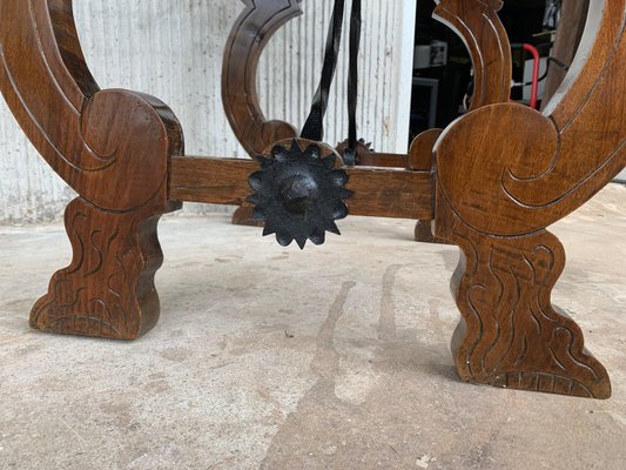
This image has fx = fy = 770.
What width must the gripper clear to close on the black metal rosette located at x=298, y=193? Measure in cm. 10.6
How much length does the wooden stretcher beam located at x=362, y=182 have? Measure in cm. 26.6
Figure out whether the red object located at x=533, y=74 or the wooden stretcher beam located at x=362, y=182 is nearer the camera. wooden stretcher beam
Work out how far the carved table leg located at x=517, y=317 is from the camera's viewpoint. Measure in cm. 74.9
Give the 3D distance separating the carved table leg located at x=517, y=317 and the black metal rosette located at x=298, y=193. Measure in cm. 24.5
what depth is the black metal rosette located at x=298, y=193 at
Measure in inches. 30.4
